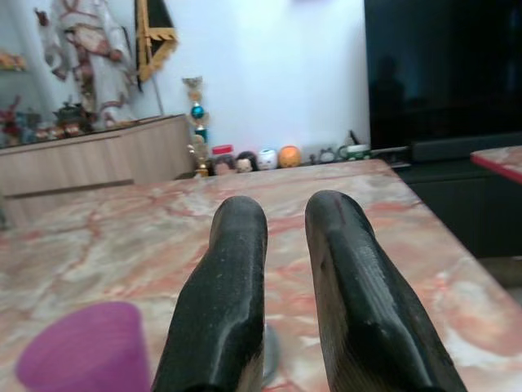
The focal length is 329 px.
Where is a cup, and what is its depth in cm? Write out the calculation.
Location: (82, 351)
Opposite edges: (27, 346), (144, 346)
Span in the image = 144 - 27 = 117 px
Actual span: about 7.5 cm
Depth = focal length * actual span / span in the image = 329 * 7.5 / 117 = 21.1 cm
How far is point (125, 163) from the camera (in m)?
1.098
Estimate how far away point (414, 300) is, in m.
0.063
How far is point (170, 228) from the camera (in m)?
0.606
